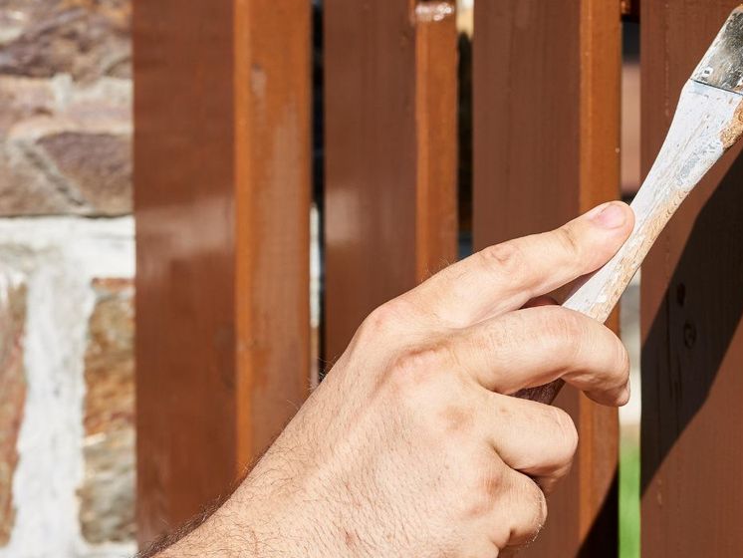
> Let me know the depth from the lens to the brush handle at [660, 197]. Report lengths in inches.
approx. 27.3 in
